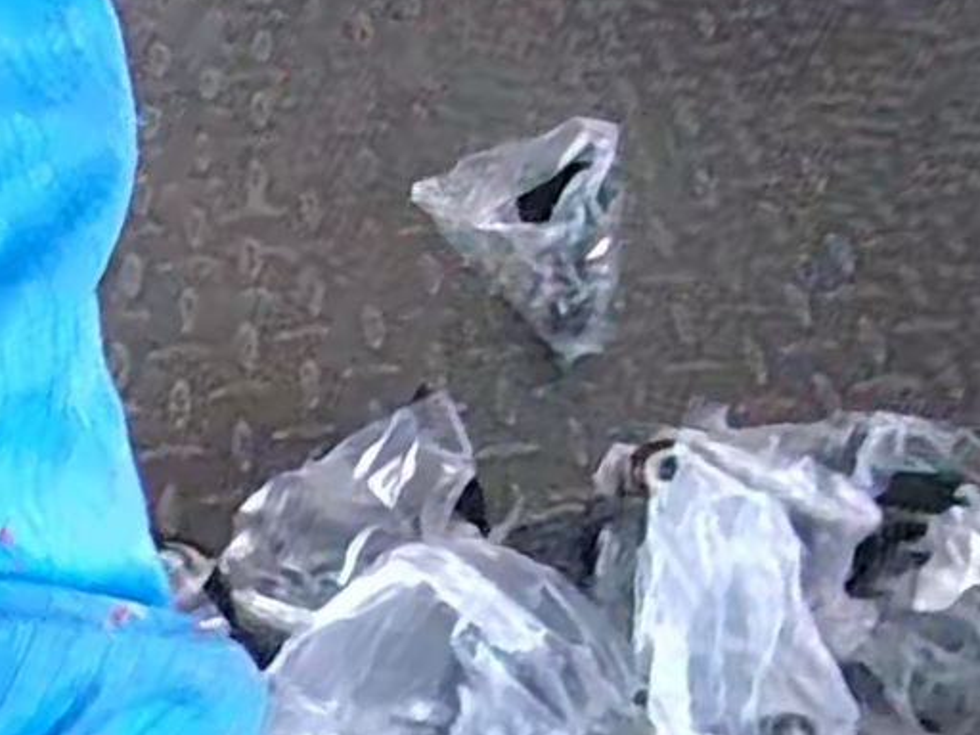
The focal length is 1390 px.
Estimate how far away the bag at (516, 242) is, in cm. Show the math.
Opposite edges: (569, 118), (569, 364)
Physical size ≈ 11.4 cm
Size in the image = 364 − 118 = 246 px
Distance = focal length × physical size / size in the image = 1390 × 11.4 / 246 = 64.4 cm
